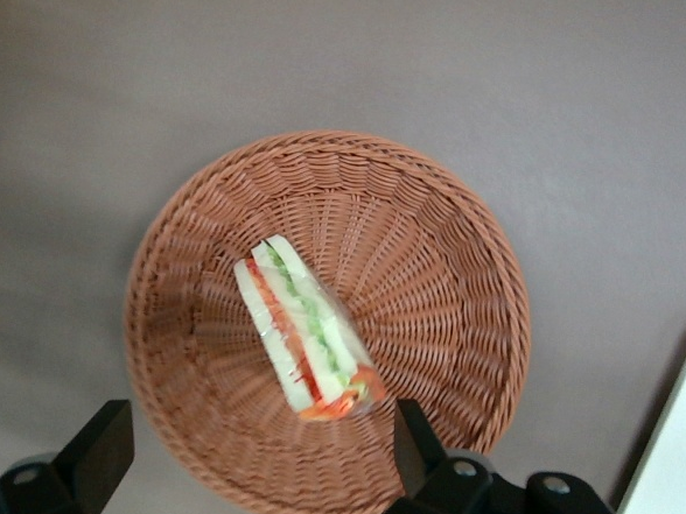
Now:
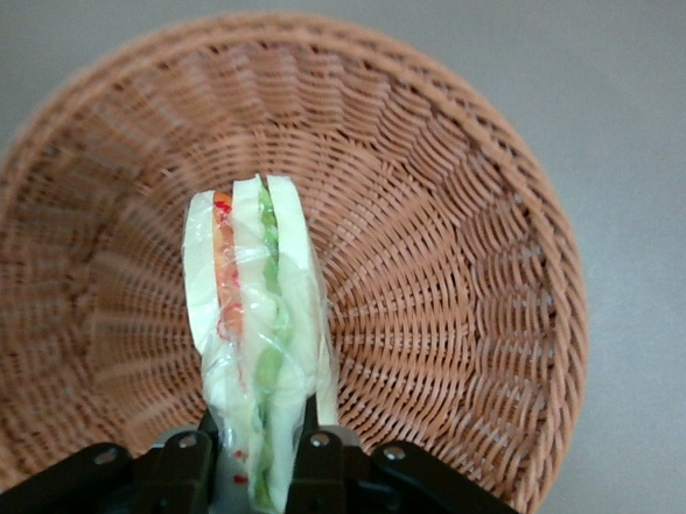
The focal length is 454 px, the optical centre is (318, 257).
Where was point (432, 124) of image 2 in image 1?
[371, 167]
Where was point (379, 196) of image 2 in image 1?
[358, 218]
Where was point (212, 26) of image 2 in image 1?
[220, 167]
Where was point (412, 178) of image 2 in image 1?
[374, 198]
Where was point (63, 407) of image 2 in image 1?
[217, 429]
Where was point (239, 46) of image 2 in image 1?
[239, 170]
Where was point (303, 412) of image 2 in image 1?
moved
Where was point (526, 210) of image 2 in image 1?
[448, 197]
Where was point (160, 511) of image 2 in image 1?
on the gripper
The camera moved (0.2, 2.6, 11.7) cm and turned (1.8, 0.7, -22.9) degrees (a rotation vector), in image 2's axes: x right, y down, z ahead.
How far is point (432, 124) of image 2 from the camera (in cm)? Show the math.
Match in image 1: (371, 167)
Lens distortion: small
With the camera's turn undone = (371, 167) rotated by (-1.8, -0.7, 22.9) degrees = (393, 208)
Parallax in y = 208 - 124 = 84 px
Pixels from centre = 208 - 257 = -49 px
Depth = (focal length · move down - pixels from centre · move ahead) / parallax = (454 · 2.6 - (-49) · 11.7) / 84 = (1180.4 - (-573.3)) / 84 = 1753.7 / 84 = 20.9 cm
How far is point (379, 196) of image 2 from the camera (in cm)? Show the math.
Match in image 1: (358, 218)
Lens distortion: small
With the camera's turn undone = (358, 218) rotated by (-1.8, -0.7, 22.9) degrees = (362, 249)
Parallax in y = 249 - 196 = 53 px
Pixels from centre = 249 - 257 = -8 px
Depth = (focal length · move down - pixels from centre · move ahead) / parallax = (454 · 2.6 - (-8) · 11.7) / 53 = (1180.4 - (-93.6)) / 53 = 1274 / 53 = 24.0 cm
